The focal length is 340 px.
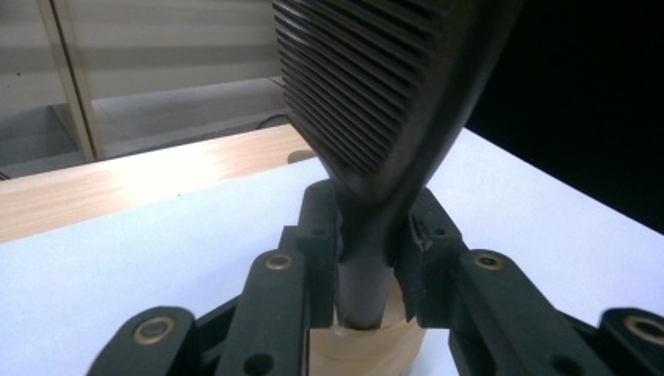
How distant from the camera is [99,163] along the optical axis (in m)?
0.318

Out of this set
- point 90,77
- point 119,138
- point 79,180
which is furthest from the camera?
point 119,138

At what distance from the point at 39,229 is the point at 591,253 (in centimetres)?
46.5

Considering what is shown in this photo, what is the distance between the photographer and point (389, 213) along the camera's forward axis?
0.266ft

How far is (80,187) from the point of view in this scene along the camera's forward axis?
0.945 feet

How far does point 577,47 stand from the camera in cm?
83.7

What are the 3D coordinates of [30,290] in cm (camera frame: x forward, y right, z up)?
(19.2, -17.2, -5.8)

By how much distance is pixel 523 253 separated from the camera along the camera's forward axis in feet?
0.985

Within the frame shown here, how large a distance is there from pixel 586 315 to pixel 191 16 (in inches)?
55.07

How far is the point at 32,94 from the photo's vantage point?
1047 mm

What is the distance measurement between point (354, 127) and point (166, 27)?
54.41 inches

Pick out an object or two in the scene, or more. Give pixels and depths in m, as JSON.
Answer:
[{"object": "black slotted spatula", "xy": [376, 102], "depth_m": 0.065}]

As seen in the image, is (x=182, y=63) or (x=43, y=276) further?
(x=182, y=63)

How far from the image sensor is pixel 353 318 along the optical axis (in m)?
0.117

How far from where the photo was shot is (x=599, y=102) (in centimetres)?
82.0

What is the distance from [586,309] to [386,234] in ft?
0.874

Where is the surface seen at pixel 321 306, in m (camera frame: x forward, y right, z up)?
(0.080, -0.002, -0.028)

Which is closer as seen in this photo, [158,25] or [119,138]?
[158,25]
